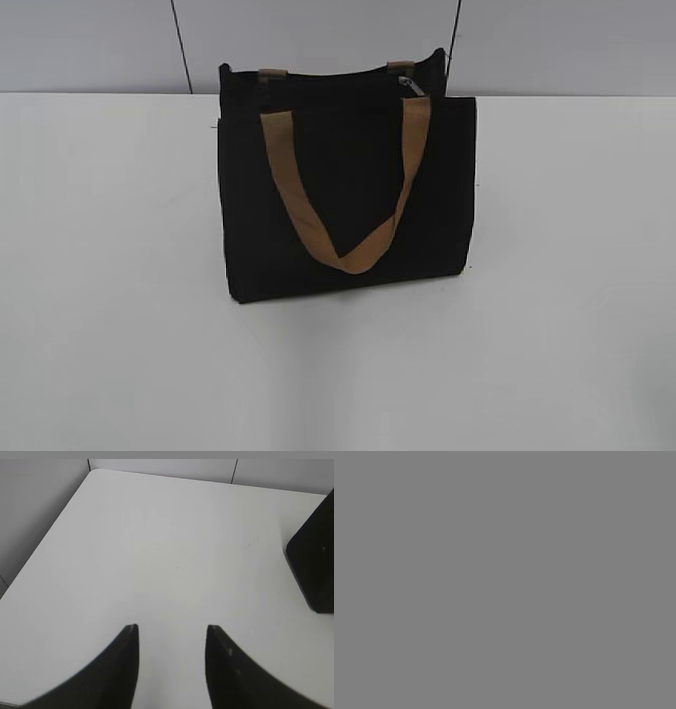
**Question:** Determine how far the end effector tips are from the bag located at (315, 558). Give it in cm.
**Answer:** 37.4 centimeters

